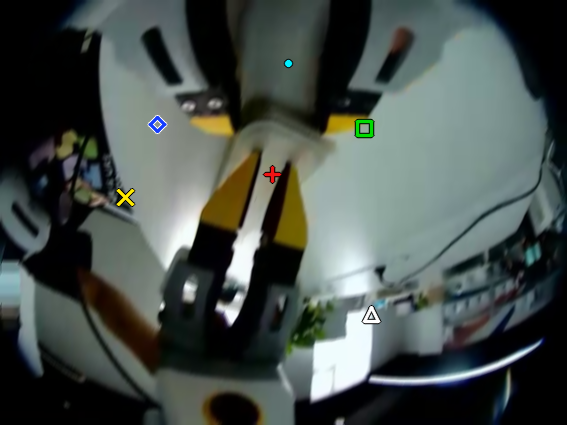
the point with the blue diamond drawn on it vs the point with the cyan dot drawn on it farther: point with the blue diamond drawn on it
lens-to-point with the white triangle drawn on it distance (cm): 323
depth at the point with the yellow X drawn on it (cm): 32
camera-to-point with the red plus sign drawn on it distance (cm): 14
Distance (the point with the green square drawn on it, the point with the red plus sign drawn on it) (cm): 8
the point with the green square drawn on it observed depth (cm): 12
